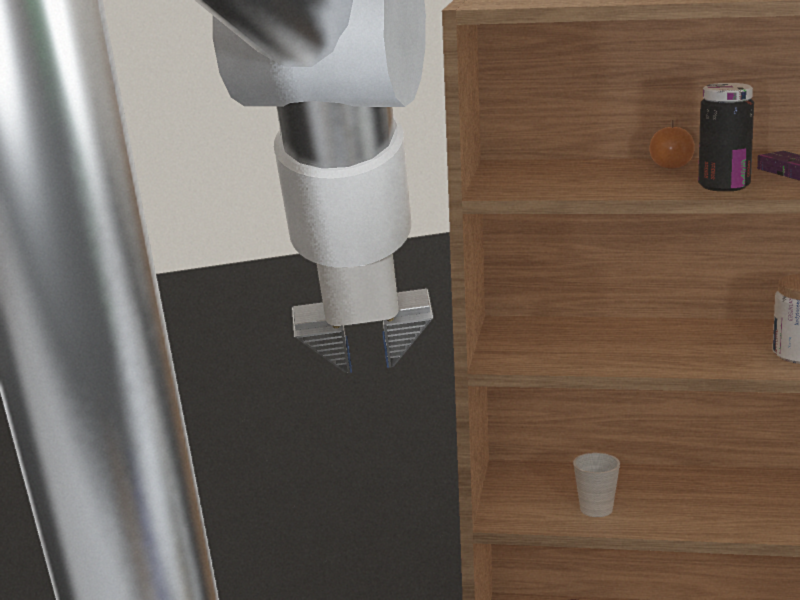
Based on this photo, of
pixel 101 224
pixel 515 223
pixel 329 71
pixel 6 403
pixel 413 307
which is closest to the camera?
pixel 101 224

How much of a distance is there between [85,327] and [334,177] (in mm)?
277

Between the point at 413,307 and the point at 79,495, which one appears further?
the point at 413,307

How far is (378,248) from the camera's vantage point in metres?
0.745

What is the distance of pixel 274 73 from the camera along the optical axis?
0.658 meters

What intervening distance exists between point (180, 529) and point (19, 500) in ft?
9.113

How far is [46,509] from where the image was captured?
1.607 feet

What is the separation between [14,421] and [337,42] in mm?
264

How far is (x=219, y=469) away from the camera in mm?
3232

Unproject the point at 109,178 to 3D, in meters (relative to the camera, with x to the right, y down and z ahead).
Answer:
(-0.099, -0.041, 0.437)

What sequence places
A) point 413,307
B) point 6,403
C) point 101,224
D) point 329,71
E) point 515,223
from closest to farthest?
point 101,224 < point 6,403 < point 329,71 < point 413,307 < point 515,223

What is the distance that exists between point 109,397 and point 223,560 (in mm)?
2421

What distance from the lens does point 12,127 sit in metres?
0.412

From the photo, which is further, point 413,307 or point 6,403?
point 413,307

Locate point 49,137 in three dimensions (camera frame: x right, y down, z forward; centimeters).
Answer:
(-11.4, -5.3, 41.7)

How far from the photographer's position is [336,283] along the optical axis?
77.9cm

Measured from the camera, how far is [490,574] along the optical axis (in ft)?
6.937

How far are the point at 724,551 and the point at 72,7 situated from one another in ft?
5.113

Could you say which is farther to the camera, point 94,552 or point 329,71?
point 329,71

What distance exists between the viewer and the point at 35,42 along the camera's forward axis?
404 mm

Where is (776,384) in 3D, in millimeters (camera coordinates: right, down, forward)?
(499, 112, 1702)

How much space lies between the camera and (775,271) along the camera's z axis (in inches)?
74.51

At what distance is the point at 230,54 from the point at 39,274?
0.254 metres
